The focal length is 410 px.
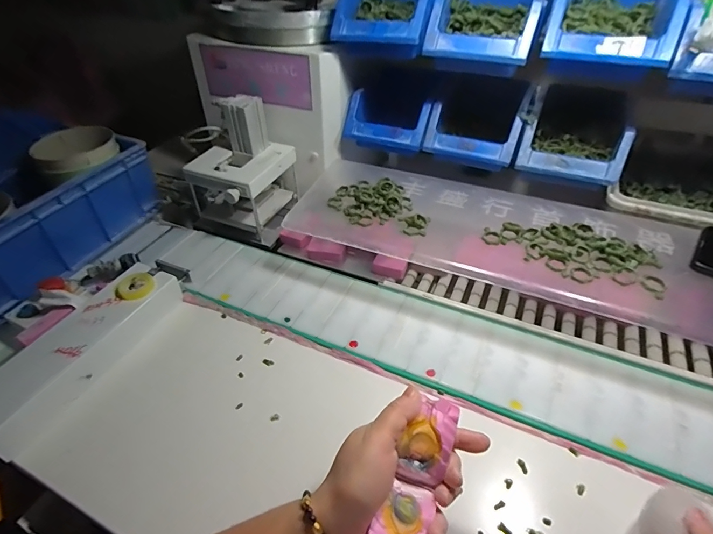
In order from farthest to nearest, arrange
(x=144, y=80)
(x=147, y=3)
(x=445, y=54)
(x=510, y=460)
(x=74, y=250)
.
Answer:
(x=144, y=80) → (x=147, y=3) → (x=74, y=250) → (x=445, y=54) → (x=510, y=460)

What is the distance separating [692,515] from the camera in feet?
1.04

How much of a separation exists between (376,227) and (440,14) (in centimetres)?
27.3

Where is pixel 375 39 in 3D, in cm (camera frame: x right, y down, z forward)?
(2.3, -28.8, 52.9)

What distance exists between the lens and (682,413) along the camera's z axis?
42.7 cm

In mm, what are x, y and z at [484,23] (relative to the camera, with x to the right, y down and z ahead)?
(160, -307, 535)

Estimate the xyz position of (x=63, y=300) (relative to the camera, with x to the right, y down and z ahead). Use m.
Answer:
(-0.355, 0.040, 0.477)

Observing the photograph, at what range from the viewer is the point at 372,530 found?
0.28 meters

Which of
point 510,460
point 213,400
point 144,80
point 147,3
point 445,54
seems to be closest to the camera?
point 510,460

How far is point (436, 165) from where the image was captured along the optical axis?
81.9cm

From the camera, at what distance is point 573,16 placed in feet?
1.60

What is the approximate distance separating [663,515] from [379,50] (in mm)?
568

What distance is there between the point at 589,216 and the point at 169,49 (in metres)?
1.24

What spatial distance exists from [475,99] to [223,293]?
0.56 metres

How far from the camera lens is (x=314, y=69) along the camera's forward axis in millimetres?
592

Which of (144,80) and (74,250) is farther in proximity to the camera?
(144,80)

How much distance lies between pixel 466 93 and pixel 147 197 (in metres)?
0.59

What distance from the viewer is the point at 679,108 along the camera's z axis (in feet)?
2.04

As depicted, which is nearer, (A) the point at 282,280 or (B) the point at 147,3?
(A) the point at 282,280

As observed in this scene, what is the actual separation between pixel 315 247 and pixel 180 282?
20.1 cm

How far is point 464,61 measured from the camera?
52.6 centimetres

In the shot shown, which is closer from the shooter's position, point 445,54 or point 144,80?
point 445,54

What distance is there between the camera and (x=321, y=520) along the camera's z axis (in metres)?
0.27
